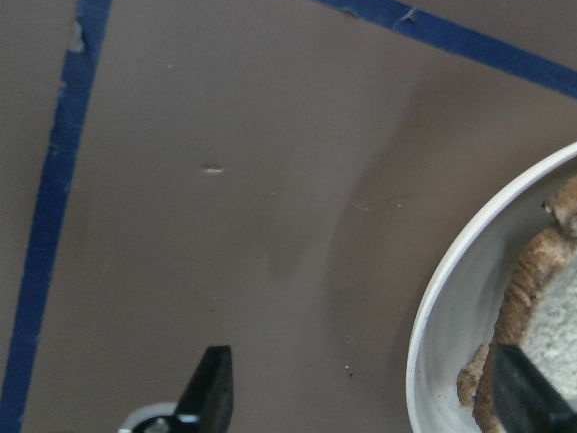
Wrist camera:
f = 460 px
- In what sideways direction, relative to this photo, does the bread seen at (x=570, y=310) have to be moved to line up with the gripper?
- Left
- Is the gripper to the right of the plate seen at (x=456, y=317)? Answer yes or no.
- No
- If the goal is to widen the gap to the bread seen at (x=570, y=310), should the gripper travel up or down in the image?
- Down
